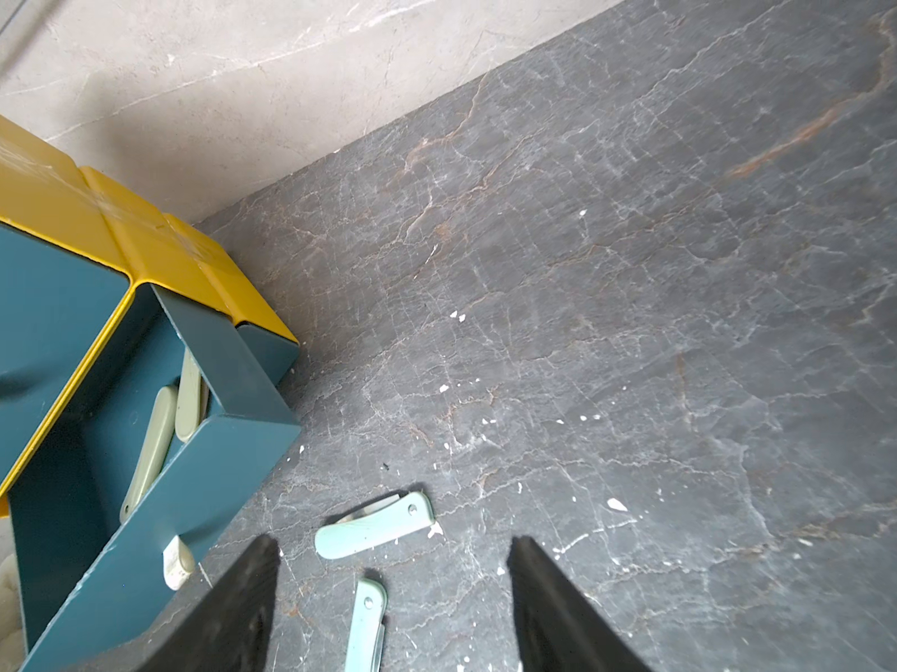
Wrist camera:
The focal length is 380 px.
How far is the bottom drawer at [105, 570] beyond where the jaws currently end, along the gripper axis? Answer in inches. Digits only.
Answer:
2.3
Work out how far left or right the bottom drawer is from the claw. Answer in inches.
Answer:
left by 5.9
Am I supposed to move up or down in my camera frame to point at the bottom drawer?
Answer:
down
